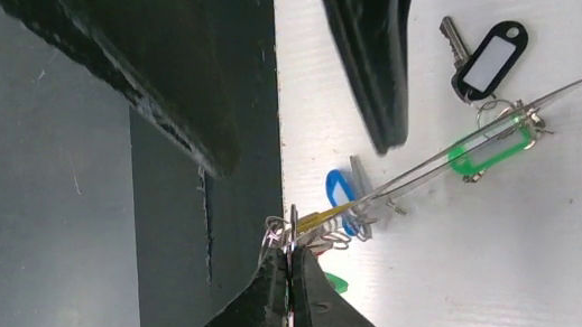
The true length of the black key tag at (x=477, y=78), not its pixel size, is 5.0 centimetres.
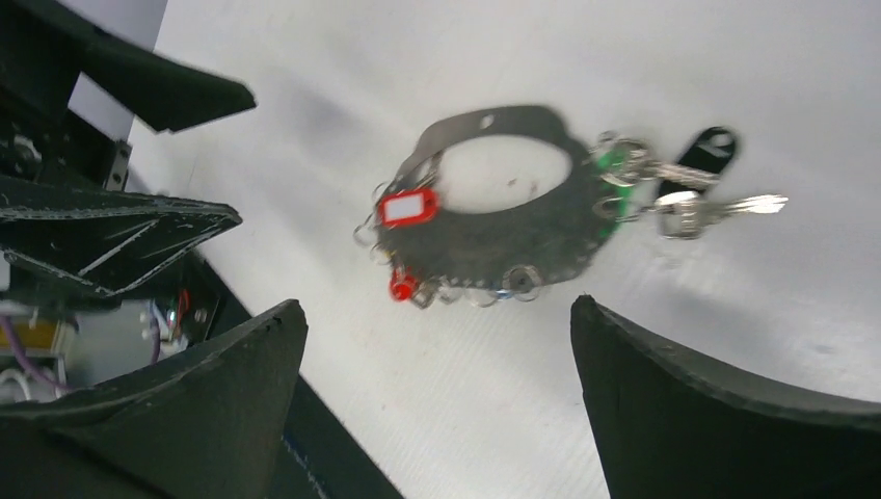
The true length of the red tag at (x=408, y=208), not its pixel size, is 4.3 centimetres.
